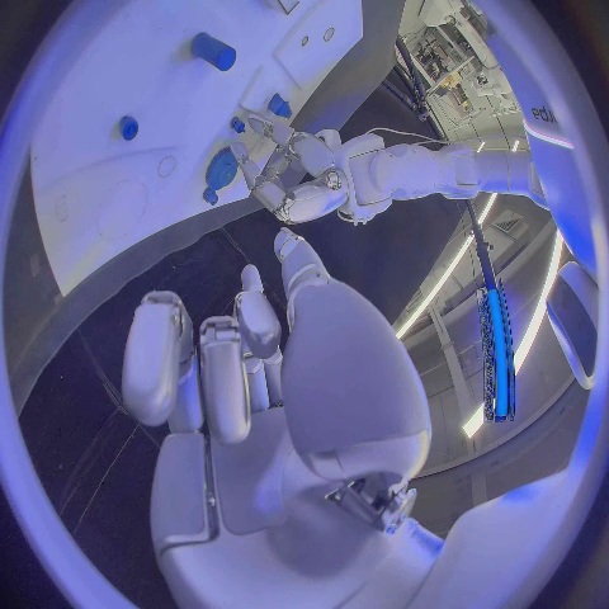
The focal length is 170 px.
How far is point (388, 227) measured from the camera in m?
0.920

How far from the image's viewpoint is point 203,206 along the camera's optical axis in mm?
265

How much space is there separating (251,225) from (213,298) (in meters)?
0.427

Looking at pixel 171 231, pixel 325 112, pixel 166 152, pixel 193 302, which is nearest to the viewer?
pixel 166 152

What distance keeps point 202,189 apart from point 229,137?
80 mm

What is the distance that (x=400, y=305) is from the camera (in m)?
1.102

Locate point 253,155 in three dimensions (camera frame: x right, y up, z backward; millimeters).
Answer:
(-89, 232, -280)

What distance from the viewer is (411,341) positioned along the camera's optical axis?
2425mm

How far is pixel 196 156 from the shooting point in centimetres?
16.8

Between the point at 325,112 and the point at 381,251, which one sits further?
the point at 381,251

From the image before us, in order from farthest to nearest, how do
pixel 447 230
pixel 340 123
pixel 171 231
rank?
pixel 447 230 → pixel 340 123 → pixel 171 231

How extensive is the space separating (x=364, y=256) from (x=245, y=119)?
93.4 cm

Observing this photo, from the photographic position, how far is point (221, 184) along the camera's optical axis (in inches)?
9.18

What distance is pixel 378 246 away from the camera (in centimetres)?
96.0

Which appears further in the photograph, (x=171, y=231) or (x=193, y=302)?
(x=193, y=302)

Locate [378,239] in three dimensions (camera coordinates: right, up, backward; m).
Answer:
(0.487, 0.315, -0.945)

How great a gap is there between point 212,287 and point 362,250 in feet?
2.833

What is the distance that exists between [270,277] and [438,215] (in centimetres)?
116.2

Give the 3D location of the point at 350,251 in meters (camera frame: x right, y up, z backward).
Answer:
(0.314, 0.250, -0.981)

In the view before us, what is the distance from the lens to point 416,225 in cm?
90.2

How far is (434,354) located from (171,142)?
293.2 centimetres

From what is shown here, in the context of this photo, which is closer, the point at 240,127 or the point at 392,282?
the point at 240,127

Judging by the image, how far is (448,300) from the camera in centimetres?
234.3
